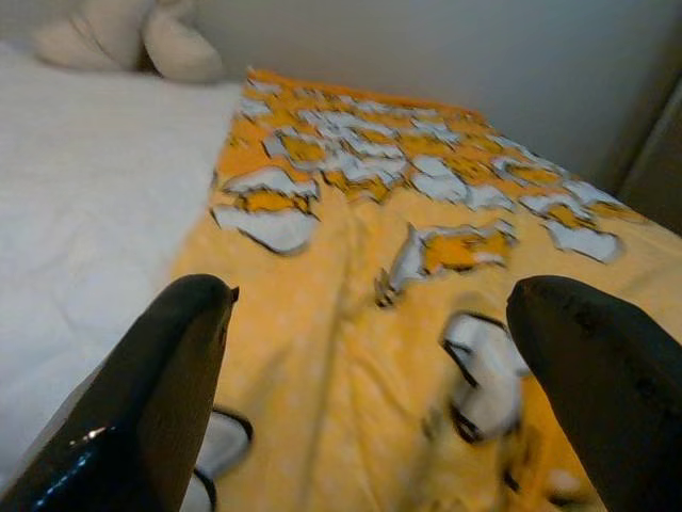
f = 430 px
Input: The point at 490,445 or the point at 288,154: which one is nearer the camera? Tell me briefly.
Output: The point at 490,445 is closest.
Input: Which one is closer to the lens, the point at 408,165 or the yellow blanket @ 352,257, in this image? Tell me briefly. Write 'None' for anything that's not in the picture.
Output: The yellow blanket @ 352,257, by the look of it.
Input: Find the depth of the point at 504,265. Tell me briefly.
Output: Looks like 0.520 m.
